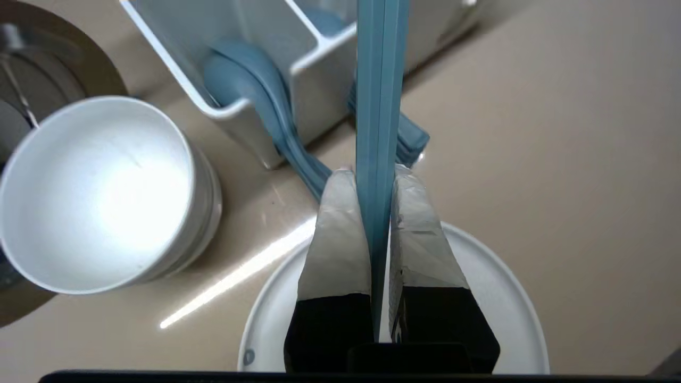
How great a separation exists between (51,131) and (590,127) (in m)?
0.458

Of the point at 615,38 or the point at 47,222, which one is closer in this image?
the point at 47,222

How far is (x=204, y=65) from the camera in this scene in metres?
0.254

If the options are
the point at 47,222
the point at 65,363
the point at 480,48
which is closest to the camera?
the point at 47,222

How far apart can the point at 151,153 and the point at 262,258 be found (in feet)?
0.401

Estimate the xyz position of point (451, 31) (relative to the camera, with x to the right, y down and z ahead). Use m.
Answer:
(0.106, -0.156, 0.322)

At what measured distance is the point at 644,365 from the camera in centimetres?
30.8

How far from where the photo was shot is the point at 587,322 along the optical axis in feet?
1.033

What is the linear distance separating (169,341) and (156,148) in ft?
0.526

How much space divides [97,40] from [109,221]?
21.2 cm

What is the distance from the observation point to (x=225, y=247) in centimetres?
30.2

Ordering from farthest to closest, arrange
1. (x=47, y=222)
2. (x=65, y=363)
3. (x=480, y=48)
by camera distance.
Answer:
(x=480, y=48) > (x=65, y=363) > (x=47, y=222)

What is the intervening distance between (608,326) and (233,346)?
1.098ft

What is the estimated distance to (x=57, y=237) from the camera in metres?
0.213

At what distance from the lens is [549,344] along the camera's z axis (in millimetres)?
310

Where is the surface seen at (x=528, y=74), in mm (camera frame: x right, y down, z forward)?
(202, -132, 366)

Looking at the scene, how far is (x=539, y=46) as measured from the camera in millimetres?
373

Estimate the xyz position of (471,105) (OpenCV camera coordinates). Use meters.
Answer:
(0.136, -0.096, 0.356)

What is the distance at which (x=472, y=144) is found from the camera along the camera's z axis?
348mm

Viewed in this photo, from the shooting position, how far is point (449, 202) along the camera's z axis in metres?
0.334

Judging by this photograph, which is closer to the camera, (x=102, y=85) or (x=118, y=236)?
(x=118, y=236)

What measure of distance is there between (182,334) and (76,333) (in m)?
0.084

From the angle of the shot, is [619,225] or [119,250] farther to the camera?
[619,225]
